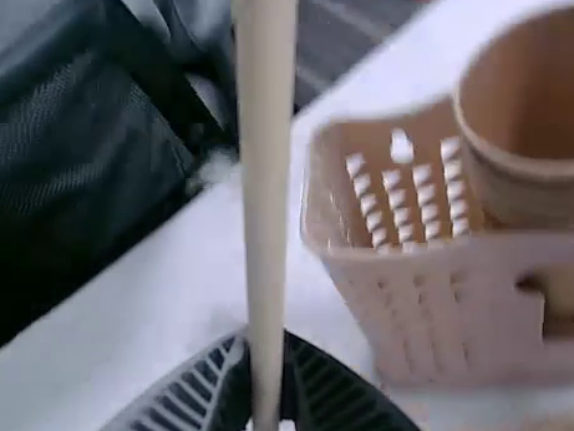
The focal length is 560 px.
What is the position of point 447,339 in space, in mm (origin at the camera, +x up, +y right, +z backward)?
(-65, 84, -292)

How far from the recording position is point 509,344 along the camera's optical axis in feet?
0.964

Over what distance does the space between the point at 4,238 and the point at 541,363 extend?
0.588 m

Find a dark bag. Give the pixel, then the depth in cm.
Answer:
(29, 181), 64.3 cm

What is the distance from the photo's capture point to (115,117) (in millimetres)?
660

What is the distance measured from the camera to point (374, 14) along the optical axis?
1722 millimetres

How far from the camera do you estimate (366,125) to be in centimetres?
27.7

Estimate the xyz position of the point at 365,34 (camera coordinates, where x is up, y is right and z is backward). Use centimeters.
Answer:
(53.1, 23.1, -168.5)

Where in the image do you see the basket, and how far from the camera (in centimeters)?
[452, 287], 24.6 centimeters

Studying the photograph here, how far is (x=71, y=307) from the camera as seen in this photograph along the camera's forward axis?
0.484 metres

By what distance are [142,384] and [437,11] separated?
1.361 ft

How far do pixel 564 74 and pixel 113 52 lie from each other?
0.298 metres

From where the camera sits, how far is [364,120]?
0.276 meters

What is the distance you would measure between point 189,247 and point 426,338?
243mm

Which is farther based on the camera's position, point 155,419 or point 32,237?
point 32,237

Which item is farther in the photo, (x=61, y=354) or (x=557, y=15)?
(x=61, y=354)

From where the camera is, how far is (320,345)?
383mm

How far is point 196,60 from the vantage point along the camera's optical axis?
2.789 ft
